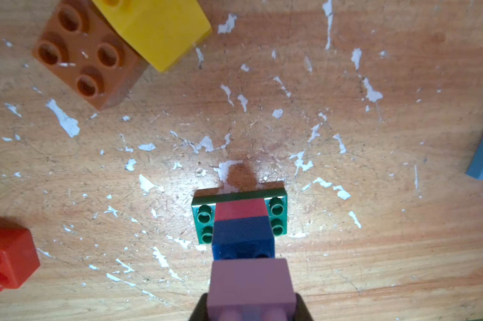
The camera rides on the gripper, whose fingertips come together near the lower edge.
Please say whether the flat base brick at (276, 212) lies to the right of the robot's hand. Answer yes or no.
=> Yes.
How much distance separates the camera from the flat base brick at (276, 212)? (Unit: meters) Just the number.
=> 0.142
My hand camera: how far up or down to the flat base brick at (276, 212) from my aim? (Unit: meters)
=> 0.008 up
